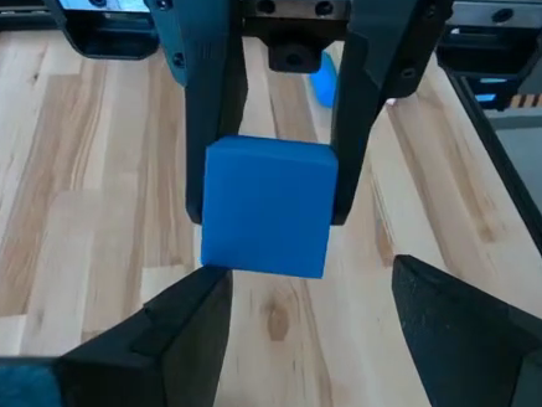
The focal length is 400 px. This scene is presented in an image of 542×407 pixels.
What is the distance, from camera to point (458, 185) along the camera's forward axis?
399 mm

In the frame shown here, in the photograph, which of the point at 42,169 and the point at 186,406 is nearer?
the point at 186,406

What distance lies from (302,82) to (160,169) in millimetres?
197

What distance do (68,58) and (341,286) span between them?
41.2cm

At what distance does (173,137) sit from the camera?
1.380 feet

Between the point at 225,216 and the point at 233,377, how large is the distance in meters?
0.23

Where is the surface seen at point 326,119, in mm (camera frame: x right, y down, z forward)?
(62, -92, 443)

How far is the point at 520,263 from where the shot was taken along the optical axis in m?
0.35

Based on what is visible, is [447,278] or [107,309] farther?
[107,309]

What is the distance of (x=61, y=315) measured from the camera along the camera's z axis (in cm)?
31.5

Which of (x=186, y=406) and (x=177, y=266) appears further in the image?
(x=177, y=266)

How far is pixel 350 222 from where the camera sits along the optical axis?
371 mm

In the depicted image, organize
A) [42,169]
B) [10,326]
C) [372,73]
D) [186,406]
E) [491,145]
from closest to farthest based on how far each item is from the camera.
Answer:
[186,406] → [372,73] → [10,326] → [42,169] → [491,145]

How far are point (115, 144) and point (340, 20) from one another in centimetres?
32.9

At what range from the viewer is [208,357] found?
82 mm

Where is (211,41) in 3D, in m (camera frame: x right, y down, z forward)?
(-0.017, -0.047, 0.118)

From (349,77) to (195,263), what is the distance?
0.840 feet

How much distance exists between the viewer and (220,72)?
0.12 m

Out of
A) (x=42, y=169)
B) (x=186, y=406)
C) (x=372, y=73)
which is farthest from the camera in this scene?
(x=42, y=169)

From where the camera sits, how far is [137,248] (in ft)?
1.15

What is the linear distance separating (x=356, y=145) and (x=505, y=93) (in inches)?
27.57

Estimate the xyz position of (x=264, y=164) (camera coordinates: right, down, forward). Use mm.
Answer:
(-1, -10, 103)

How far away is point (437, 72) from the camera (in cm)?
49.7
